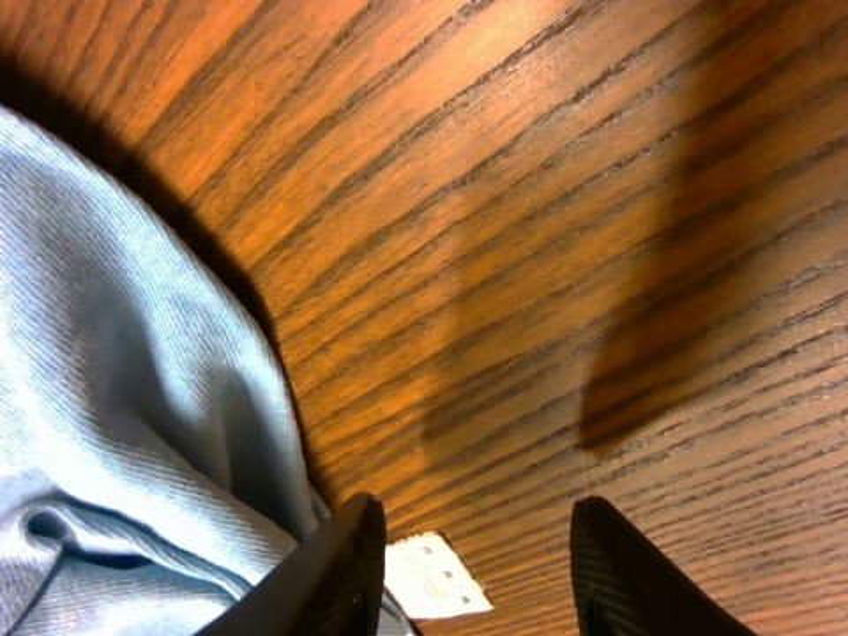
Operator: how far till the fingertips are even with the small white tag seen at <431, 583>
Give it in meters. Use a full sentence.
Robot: In the gripper's forward direction, the gap from the tips to the small white tag seen at <431, 583> measures 0.025 m.
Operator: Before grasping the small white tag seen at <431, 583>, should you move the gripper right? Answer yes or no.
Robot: no
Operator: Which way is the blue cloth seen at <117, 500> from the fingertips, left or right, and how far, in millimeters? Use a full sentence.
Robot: The lateral move that lines the hand up with the blue cloth seen at <117, 500> is 71 mm left.
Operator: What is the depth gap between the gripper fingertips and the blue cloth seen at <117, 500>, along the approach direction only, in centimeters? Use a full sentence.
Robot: Moving straight along its axis, the tool tip reaches the level of the blue cloth seen at <117, 500> after 1.5 cm.
